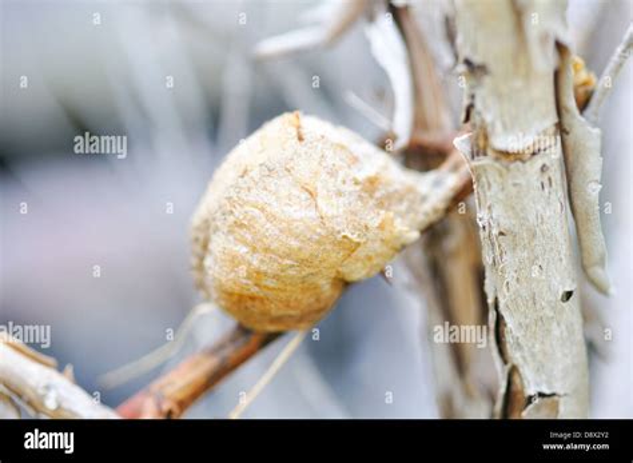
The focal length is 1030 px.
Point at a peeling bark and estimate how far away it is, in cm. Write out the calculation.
Position in the image: (581, 176)
Endpoints: (562, 46), (602, 291)
Apparent span = √((602 - 562)² + (291 - 46)²) = 248 px
Physical span ≈ 3.1 cm
Depth = focal length × physical span / apparent span = 1030 × 3.1 / 248 = 12.9 cm
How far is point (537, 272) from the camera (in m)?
0.127
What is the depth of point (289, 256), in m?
0.128
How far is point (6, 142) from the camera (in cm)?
18.2
